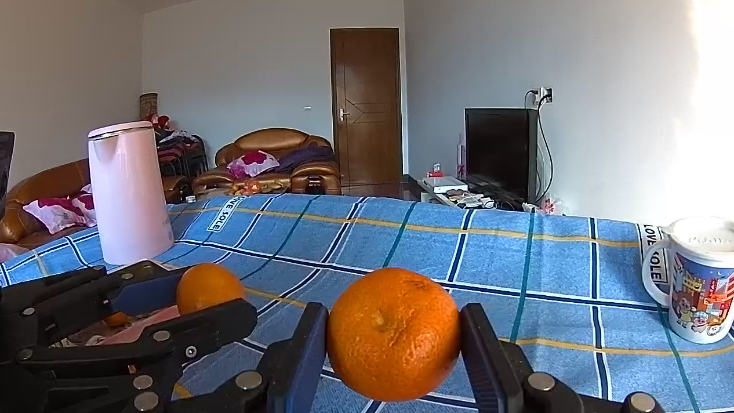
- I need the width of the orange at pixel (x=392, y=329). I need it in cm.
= 4.3
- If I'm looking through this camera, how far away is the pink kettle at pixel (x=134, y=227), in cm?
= 44.8
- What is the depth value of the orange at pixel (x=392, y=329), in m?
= 0.104
